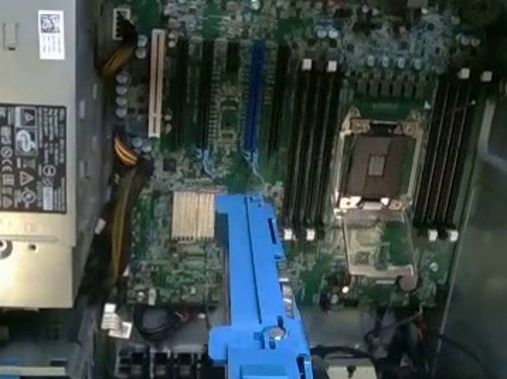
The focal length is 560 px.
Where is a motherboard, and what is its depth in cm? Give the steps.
Pixel: (322, 101)
Edges: (122, 142), (467, 147)
Span in the image = sqrt((467 - 122)^2 + (147 - 142)^2) = 345 px
Real span ≈ 31.0 cm
Depth = focal length * real span / span in the image = 560 * 31.0 / 345 = 50.3 cm
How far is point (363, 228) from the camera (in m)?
0.521
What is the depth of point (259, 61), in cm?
45.9
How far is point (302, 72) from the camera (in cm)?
47.2
